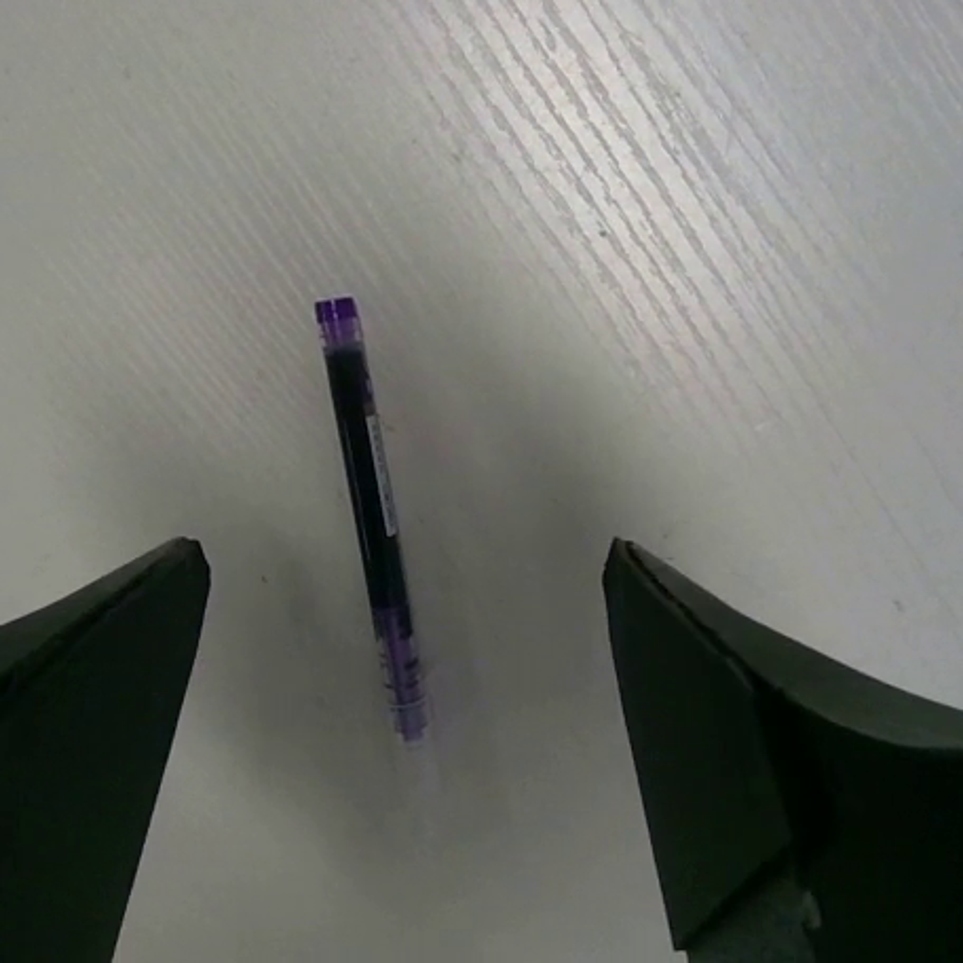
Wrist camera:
[request] Would moving the gripper 100 millimetres in its pointing direction leave it still before the purple pen at [338, 317]?
[reply] No.
[request] How far apart sideways are the gripper tips and the purple pen at [338, 317], and in what direction?
[reply] 18 millimetres left.
